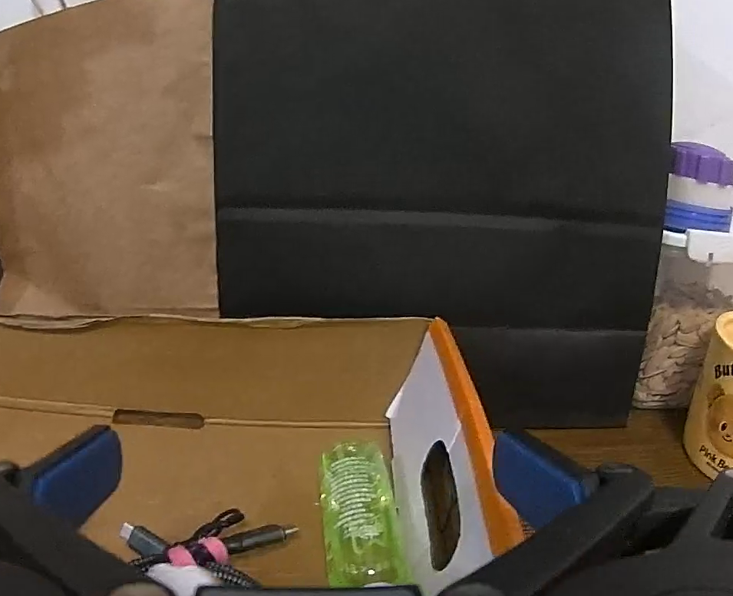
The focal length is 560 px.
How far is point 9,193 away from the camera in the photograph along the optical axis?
37.0 centimetres

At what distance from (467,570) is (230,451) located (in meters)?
0.171

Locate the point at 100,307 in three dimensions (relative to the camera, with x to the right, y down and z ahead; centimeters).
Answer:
(-18.4, 0.7, 36.8)

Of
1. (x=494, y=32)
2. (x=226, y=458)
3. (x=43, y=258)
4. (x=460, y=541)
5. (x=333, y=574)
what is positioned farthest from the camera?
(x=43, y=258)

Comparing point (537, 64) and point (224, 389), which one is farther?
point (224, 389)

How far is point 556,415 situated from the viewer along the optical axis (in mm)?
330

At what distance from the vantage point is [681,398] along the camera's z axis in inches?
13.31

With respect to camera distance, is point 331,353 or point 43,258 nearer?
point 331,353

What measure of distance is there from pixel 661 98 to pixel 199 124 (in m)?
0.277

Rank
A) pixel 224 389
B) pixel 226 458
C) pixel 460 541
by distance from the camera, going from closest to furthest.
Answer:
pixel 460 541, pixel 226 458, pixel 224 389

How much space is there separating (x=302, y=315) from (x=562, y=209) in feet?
0.513

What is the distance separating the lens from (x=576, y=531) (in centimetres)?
7.2

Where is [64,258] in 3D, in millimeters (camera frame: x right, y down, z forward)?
(-215, -29, 367)

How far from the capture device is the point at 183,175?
0.346 m

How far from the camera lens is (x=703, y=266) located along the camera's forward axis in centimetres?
30.7

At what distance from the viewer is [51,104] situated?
0.342 meters

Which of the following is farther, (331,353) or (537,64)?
(331,353)

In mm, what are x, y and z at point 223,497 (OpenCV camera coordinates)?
(-70, 100, 267)

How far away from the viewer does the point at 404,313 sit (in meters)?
0.318

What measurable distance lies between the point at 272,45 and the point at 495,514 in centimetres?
24.4

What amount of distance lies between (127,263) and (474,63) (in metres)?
0.252

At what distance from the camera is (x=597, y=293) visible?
1.004 feet

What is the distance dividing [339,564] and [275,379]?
13.4 cm
